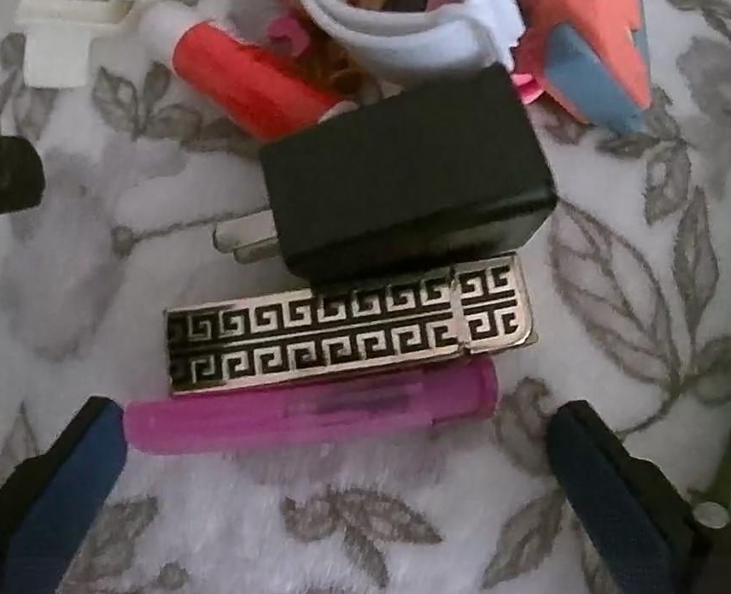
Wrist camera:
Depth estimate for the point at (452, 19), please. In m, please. Around 0.082 m.
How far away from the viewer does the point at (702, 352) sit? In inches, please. Around 4.6 in.
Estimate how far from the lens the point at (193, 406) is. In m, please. Around 0.107 m.
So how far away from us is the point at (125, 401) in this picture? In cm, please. Around 12.2 cm.
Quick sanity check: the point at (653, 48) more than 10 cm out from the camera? Yes.
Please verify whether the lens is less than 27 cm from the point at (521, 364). Yes.
